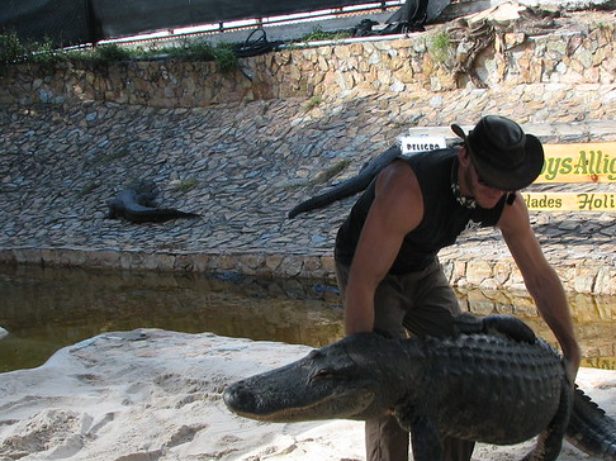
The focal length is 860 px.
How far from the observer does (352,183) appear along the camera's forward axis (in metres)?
9.40

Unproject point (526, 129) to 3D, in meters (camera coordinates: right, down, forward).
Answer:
(2.05, -0.94, 8.00)

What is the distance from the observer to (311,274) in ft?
27.8

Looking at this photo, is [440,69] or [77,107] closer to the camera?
[440,69]

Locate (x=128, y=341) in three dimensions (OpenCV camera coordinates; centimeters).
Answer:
(-118, 73, 578)

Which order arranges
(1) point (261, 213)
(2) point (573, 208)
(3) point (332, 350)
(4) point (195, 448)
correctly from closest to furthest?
1. (3) point (332, 350)
2. (4) point (195, 448)
3. (2) point (573, 208)
4. (1) point (261, 213)

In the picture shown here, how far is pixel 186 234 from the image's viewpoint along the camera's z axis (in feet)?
32.9

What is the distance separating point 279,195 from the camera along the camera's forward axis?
1032 centimetres

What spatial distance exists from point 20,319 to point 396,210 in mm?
6029

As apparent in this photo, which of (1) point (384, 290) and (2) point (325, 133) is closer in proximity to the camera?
(1) point (384, 290)

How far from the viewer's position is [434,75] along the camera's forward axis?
11.1 metres

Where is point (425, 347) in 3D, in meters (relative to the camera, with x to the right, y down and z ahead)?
(0.39, 0.39, 2.81)

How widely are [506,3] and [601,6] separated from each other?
1.22m

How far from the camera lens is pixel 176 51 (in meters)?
13.5

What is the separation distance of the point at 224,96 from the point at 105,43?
9.25ft

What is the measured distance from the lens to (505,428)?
2.81 metres

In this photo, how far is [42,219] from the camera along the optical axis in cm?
1166

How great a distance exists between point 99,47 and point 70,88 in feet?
2.90

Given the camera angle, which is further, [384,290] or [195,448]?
[195,448]

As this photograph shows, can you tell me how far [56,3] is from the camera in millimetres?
15043

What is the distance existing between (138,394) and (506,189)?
8.80ft

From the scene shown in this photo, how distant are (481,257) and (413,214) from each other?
5.14m

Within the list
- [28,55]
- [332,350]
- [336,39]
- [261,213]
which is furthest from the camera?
[28,55]
